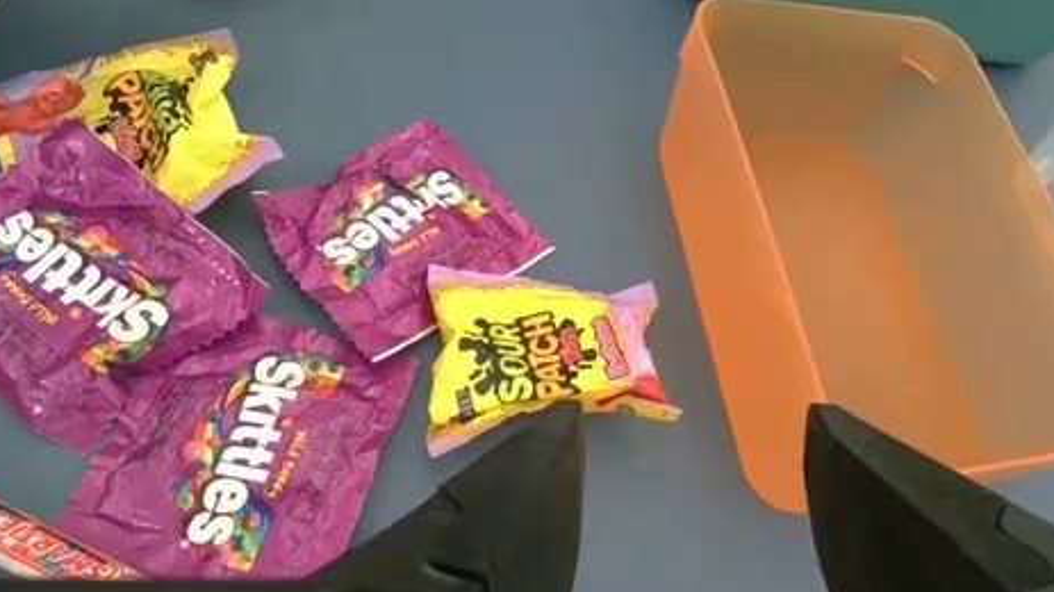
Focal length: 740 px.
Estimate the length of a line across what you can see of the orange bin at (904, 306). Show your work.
Physical size ≈ 13.4 cm
Edges: (695, 283), (1041, 191)
Size in the image = √((1041 - 695)² + (283 - 191)²) = 358 px
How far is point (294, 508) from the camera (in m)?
0.20
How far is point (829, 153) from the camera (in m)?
0.34
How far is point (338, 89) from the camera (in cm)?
28.1
